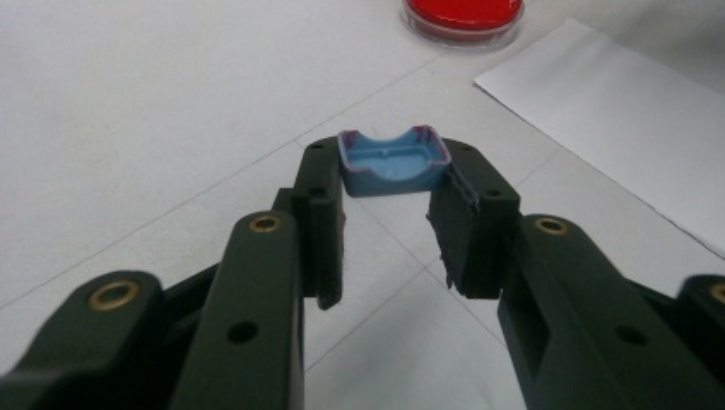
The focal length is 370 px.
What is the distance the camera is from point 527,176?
0.591ft

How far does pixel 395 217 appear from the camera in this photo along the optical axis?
0.543 ft

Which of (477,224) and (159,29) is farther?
(159,29)

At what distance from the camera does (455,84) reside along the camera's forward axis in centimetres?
21.6

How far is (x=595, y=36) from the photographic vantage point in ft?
0.81

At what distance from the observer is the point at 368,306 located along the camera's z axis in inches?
5.64

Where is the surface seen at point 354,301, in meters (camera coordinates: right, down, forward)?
(-0.003, 0.037, 0.144)

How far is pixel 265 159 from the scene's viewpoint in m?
0.18

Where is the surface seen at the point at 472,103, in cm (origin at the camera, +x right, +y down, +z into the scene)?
(6.2, -5.7, 20.8)

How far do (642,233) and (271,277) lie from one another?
0.17 m

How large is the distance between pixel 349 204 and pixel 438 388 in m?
0.08

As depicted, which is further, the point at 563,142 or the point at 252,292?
the point at 563,142

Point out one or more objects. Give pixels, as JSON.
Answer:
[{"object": "small blue cap", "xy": [394, 161]}]

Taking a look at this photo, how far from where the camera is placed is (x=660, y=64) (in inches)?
9.05

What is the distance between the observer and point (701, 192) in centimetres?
17.6

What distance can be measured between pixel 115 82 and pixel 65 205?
0.278 ft

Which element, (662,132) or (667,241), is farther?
(662,132)

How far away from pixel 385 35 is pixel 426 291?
0.17 metres
